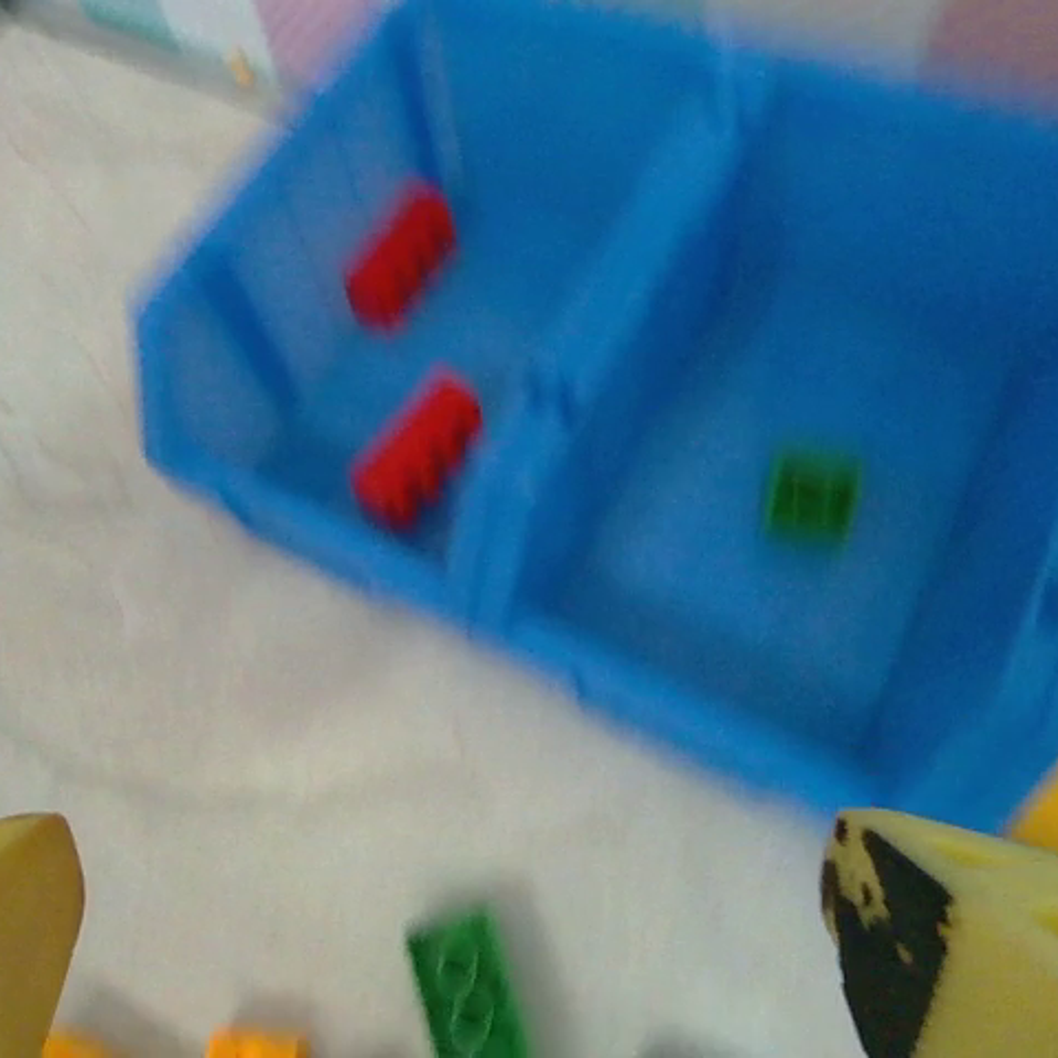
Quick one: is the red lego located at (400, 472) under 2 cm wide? Nope.
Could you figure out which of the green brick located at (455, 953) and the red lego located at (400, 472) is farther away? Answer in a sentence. It's the red lego.
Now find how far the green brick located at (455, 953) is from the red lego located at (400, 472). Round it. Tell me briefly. 18 cm
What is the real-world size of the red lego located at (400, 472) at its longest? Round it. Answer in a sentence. It measures roughly 7 cm.
